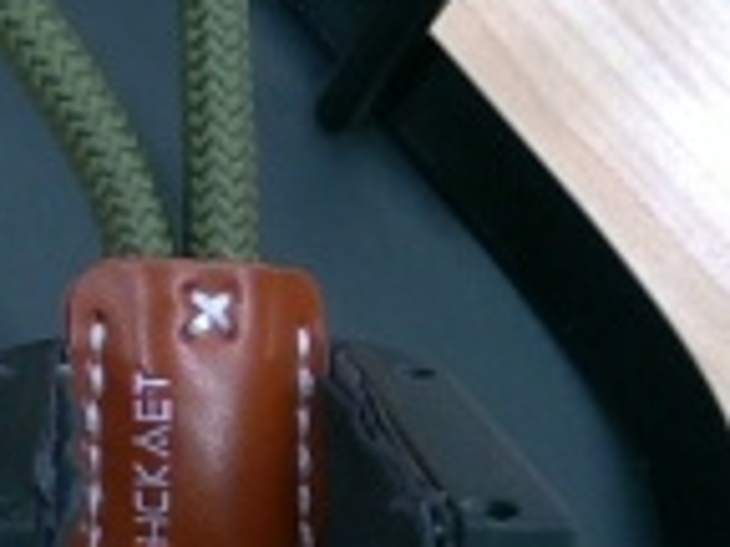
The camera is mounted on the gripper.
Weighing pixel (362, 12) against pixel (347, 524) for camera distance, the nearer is pixel (347, 524).
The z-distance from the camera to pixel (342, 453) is 9.6 cm.
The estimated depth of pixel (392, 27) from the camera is 22.7 cm.
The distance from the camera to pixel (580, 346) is 25.5 cm.
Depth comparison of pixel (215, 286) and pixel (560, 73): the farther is pixel (560, 73).
